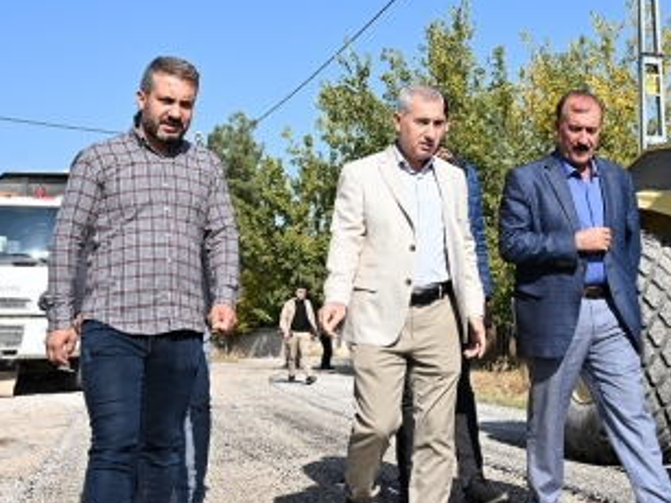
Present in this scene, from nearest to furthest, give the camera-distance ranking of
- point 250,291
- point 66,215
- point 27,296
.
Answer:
point 66,215 < point 27,296 < point 250,291

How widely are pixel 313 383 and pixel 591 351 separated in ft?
44.3

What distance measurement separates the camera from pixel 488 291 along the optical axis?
5300 millimetres

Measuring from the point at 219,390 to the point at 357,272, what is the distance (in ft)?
38.5

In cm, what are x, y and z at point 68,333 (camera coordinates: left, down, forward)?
(88, 27, 428)

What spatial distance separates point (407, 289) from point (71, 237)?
1.21 m

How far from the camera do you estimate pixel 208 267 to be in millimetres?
4640

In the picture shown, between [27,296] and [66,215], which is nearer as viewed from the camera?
[66,215]

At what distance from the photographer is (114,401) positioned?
13.9 ft

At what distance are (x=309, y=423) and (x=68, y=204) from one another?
6334mm

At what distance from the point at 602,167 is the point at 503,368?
47.8ft

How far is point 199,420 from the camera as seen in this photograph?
533 centimetres

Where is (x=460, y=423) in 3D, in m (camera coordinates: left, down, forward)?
(-0.59, 0.81, 5.82)

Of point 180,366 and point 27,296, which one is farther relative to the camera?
point 27,296

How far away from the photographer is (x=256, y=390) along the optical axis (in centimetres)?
1608

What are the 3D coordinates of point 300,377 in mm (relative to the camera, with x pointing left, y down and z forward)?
(521, 1968, 19689)

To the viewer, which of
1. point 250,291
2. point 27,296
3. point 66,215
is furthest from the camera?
point 250,291

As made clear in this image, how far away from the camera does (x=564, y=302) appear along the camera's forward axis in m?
4.80

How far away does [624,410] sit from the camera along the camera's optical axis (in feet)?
15.5

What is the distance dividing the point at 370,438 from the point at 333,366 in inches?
888

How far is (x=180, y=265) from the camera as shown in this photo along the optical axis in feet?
14.5

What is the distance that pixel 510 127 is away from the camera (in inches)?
916

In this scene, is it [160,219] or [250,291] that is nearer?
[160,219]
